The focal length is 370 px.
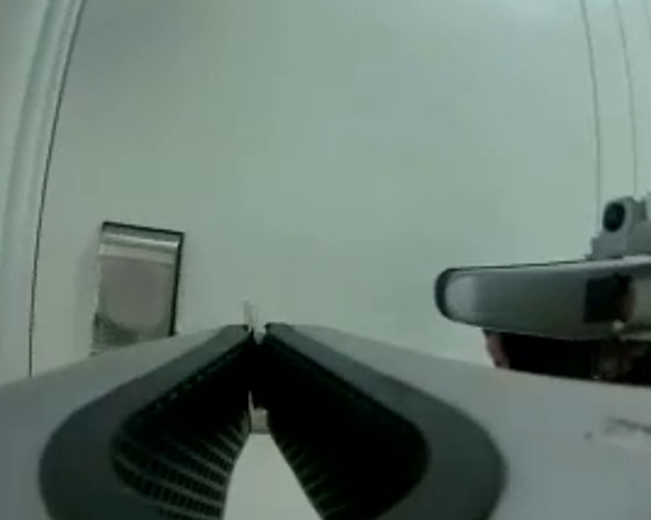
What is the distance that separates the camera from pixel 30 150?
0.238 meters

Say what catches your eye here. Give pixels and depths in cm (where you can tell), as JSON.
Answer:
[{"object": "key", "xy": [254, 330]}, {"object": "lock plate", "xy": [140, 284], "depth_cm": 27.5}]

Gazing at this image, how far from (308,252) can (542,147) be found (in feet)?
0.905

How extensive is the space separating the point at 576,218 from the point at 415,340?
0.230 meters

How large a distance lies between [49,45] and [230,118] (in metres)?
0.183

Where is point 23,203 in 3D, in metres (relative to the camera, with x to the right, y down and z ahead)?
(-0.253, -0.034, 0.245)

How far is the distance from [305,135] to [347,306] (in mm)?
153

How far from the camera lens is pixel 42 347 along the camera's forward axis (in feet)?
0.884

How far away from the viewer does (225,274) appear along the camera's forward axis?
30.4 centimetres

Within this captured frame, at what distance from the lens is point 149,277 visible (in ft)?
0.909

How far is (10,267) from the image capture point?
24.8 centimetres

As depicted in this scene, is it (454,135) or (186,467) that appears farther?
(454,135)

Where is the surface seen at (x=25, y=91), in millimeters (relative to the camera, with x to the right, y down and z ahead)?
(-253, -132, 223)

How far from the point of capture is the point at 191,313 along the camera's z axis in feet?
0.984

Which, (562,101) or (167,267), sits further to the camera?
(562,101)

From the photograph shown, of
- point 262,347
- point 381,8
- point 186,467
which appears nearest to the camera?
point 186,467

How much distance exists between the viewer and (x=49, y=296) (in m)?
0.265

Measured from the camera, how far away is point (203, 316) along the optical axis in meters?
0.303
